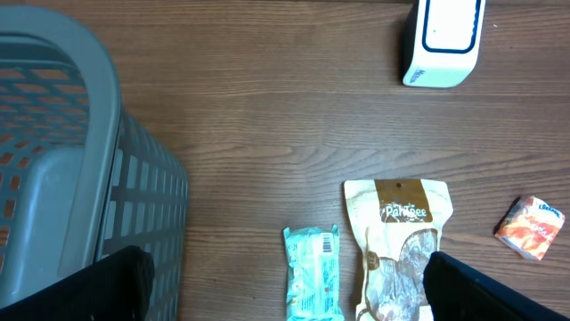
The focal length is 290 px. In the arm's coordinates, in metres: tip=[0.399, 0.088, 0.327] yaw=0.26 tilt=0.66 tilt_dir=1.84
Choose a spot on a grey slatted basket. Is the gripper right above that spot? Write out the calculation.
Grey slatted basket: pixel (93, 181)
Spot straight below the gripper: (286, 231)
Error right in the image ≈ -0.088 m
Error up in the image ≈ 0.031 m
Image right, in the arm's axes = (cos(yaw), sin(yaw)) = (cos(0.26), sin(0.26)) = (0.966, 0.257)
Image up, in the arm's axes = (-sin(yaw), cos(yaw)) = (-0.257, 0.966)
Move = error right × image right + error up × image up = -0.088 × (0.966, 0.257) + 0.031 × (-0.257, 0.966) = (-0.093, 0.007) m
New position = tip + move = (0.399, 0.088) + (-0.093, 0.007) = (0.306, 0.095) m
Distance to move = √((-0.093)² + 0.007²) = 0.093 m
Lined up (within 0.02 m)? 0.093 ≥ 0.02, so no
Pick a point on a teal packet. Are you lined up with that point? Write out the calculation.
Teal packet: pixel (312, 244)
Spot straight below the gripper: (286, 231)
Error right in the image ≈ 0.035 m
Error up in the image ≈ -0.017 m
Image right, in the arm's axes = (cos(yaw), sin(yaw)) = (cos(0.26), sin(0.26)) = (0.966, 0.257)
Image up, in the arm's axes = (-sin(yaw), cos(yaw)) = (-0.257, 0.966)
Move = error right × image right + error up × image up = 0.035 × (0.966, 0.257) + (-0.017) × (-0.257, 0.966) = (0.038, -0.007) m
New position = tip + move = (0.399, 0.088) + (0.038, -0.007) = (0.437, 0.081) m
Distance to move = √(0.038² + (-0.007)²) = 0.039 m
Lined up (within 0.02 m)? 0.039 ≥ 0.02, so no
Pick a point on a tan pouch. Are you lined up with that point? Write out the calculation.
Tan pouch: pixel (401, 209)
Spot straight below the gripper: (286, 231)
Error right in the image ≈ 0.154 m
Error up in the image ≈ 0.031 m
Image right, in the arm's axes = (cos(yaw), sin(yaw)) = (cos(0.26), sin(0.26)) = (0.966, 0.257)
Image up, in the arm's axes = (-sin(yaw), cos(yaw)) = (-0.257, 0.966)
Move = error right × image right + error up × image up = 0.154 × (0.966, 0.257) + 0.031 × (-0.257, 0.966) = (0.141, 0.070) m
New position = tip + move = (0.399, 0.088) + (0.141, 0.070) = (0.540, 0.158) m
Distance to move = √(0.141² + 0.070²) = 0.157 m
Lined up (within 0.02 m)? 0.157 ≥ 0.02, so no
